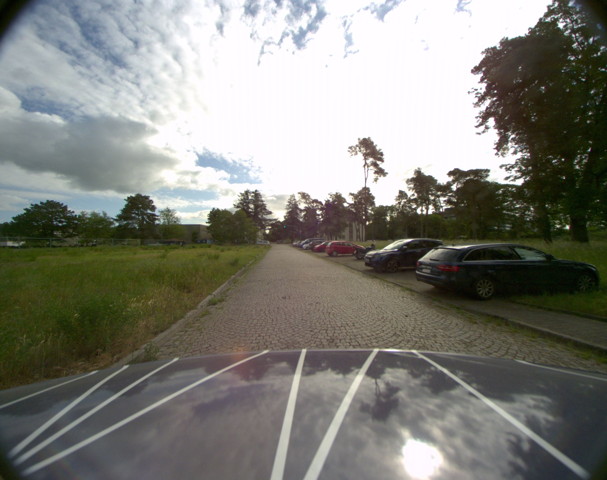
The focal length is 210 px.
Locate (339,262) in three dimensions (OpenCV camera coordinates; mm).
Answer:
(2532, 1478, 15617)

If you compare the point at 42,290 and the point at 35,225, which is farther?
the point at 35,225

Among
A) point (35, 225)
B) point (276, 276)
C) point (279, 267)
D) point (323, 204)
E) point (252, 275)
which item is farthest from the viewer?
point (35, 225)

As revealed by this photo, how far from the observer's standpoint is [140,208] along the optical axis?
2877 inches

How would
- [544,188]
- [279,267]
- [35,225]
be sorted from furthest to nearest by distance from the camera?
[35,225], [544,188], [279,267]

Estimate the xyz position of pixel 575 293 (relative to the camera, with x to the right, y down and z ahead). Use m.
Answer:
(7.14, 1.34, 5.63)

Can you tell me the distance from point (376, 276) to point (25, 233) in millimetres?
110533

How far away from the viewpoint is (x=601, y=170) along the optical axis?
1958 centimetres

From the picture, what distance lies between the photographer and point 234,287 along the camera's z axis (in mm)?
8111

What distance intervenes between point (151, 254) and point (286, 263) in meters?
18.2

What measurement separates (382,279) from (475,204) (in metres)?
59.3

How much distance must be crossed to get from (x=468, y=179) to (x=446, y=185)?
5925mm

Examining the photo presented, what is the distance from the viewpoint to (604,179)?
20.5 metres

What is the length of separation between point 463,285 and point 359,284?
133 inches

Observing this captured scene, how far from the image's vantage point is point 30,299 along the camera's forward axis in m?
5.28

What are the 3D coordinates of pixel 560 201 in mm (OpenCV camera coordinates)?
(22713, -3590, 18942)

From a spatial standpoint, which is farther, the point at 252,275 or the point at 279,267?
the point at 279,267

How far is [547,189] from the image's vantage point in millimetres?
19974

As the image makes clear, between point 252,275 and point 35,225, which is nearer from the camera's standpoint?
point 252,275

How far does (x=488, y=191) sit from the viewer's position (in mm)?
48249

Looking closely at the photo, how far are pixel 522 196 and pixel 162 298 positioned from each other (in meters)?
28.2

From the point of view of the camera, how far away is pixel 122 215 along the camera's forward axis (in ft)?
231

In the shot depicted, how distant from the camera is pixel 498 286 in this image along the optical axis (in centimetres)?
544
